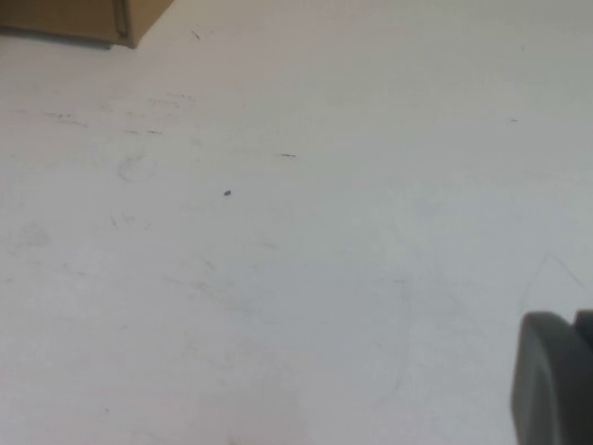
<question>For this image, determine the depth of the spot at column 420, row 185. Give it in cm. Leave out the unit.</question>
<answer>37.9</answer>
<question>In the actual world, the spot at column 410, row 245 is how far from the spot at column 420, row 185, in cm? Leave out the unit.</question>
<answer>5.2</answer>
<question>Camera-to-spot at column 110, row 371 range, in cm? Leave out the unit.</question>
<answer>27.2</answer>
